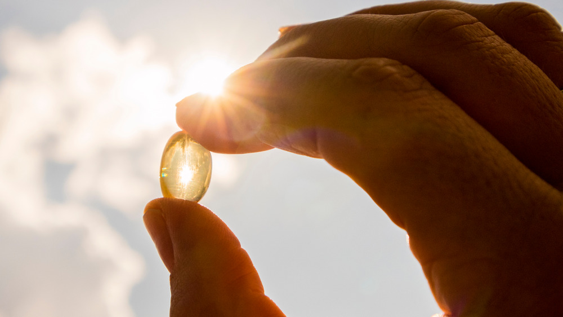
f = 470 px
How wide is the yellow gel capsule located at (184, 168) from the gripper's point of view?

0.011m

